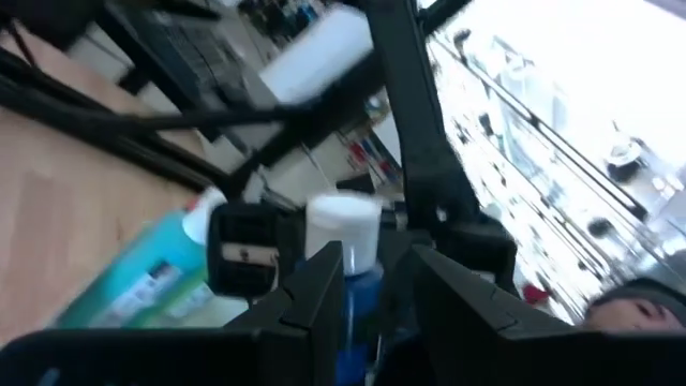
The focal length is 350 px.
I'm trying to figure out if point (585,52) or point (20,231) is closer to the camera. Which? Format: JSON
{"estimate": "point (20,231)"}
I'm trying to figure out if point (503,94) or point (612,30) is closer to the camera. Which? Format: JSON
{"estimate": "point (612,30)"}
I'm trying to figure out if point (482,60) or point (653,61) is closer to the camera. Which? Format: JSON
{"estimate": "point (653,61)"}
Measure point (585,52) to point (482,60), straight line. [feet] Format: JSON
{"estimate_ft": 3.6}
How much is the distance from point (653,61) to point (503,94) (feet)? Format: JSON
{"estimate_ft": 4.5}
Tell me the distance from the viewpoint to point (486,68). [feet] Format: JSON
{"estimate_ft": 13.9}
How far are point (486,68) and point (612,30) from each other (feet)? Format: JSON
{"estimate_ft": 4.2}
